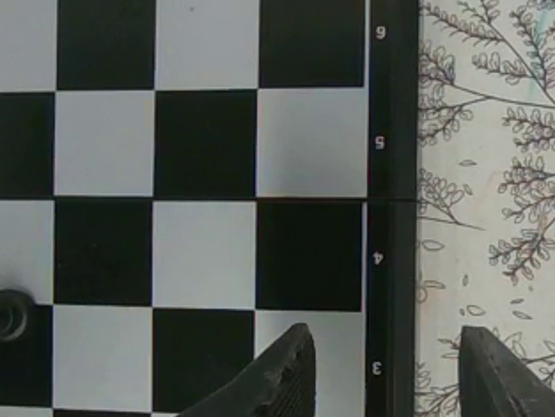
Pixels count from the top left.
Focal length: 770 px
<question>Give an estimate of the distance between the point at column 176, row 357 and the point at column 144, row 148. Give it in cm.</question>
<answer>6.3 cm</answer>
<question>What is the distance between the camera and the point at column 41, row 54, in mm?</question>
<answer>249 mm</answer>
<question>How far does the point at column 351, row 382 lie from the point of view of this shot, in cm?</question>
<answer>22.0 cm</answer>
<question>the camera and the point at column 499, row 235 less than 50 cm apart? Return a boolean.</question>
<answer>true</answer>
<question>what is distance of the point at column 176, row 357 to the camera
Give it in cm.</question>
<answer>23.3 cm</answer>
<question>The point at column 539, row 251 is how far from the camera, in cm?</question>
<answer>22.4 cm</answer>
